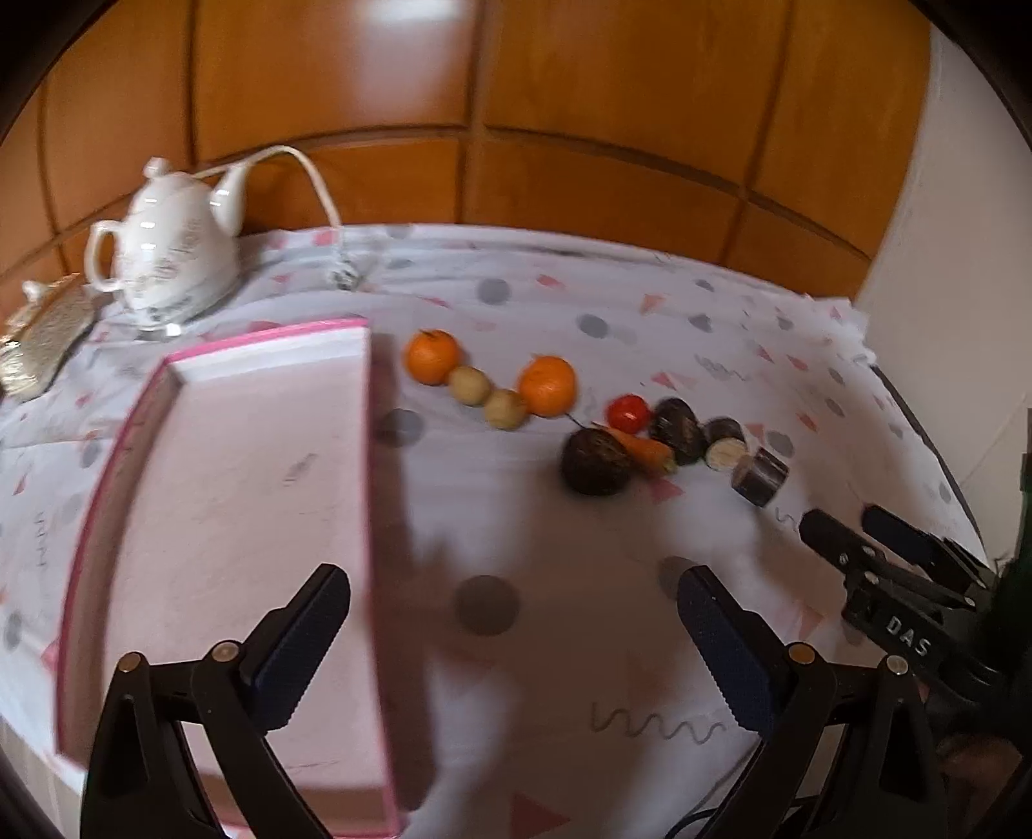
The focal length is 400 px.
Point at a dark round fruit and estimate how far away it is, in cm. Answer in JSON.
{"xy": [596, 464], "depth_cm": 21.6}
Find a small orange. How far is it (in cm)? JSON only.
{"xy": [546, 386], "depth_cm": 24.7}
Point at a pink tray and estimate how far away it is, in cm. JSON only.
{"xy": [234, 482], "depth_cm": 19.1}
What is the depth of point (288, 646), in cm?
6.8
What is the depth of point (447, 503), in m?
0.21
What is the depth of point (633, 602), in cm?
18.1
